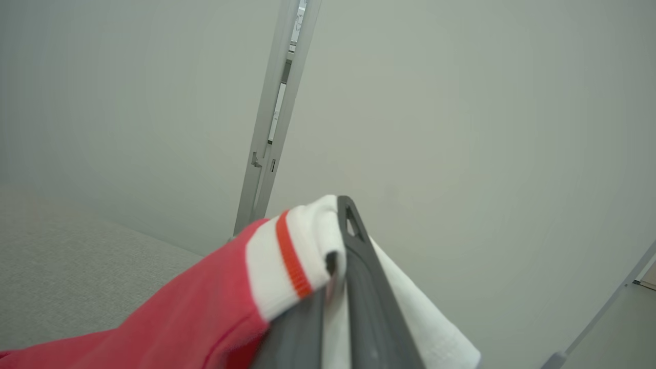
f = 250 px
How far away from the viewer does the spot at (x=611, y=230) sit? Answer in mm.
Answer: 603 millimetres
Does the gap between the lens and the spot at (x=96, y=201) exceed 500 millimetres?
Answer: yes
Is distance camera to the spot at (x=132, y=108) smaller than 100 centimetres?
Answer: yes
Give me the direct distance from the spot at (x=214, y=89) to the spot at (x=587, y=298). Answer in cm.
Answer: 113.7 centimetres
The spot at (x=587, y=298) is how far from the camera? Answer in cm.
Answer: 65.9 centimetres
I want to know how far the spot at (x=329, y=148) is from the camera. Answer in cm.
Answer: 62.9 centimetres
